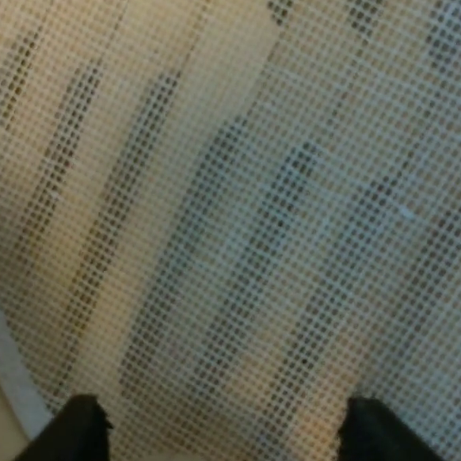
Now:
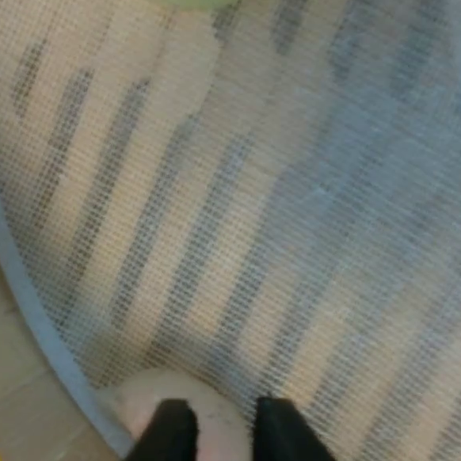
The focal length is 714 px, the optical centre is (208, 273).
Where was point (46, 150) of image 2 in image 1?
[35, 161]
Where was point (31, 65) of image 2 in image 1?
[19, 48]
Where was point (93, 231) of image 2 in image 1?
[95, 268]
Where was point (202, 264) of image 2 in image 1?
[242, 313]
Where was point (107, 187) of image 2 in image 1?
[115, 208]
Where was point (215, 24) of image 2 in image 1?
out of view
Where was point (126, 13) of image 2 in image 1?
out of view
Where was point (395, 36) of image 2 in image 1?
out of view
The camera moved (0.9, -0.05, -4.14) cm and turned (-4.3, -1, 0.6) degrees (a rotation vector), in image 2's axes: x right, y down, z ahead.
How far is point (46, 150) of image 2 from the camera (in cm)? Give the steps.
Match in image 1: (35, 161)
Lens distortion: small
Without the rotation = (35, 161) rotated by (4.3, 1, -0.6) degrees = (44, 108)
Parallax in y = 108 - 150 = -42 px
Pixels from centre = 108 - 273 = -165 px
Depth = (focal length × move down - pixels from centre × move ahead) / parallax = (714 × (-0.05) - (-165) × (-4.14)) / (-42) = (-35.7 - 683.1) / (-42) = -718.8 / (-42) = 17.1 cm
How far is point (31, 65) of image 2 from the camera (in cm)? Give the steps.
Match in image 1: (19, 48)
Lens distortion: small
Without the rotation = (19, 48) rotated by (4.3, 1, -0.6) degrees = (25, -9)
Parallax in y = -9 - 65 = -74 px
Pixels from centre = -9 - 273 = -282 px
Depth = (focal length × move down - pixels from centre × move ahead) / parallax = (714 × (-0.05) - (-282) × (-4.14)) / (-74) = (-35.7 - 1167.48) / (-74) = -1203.18 / (-74) = 16.3 cm
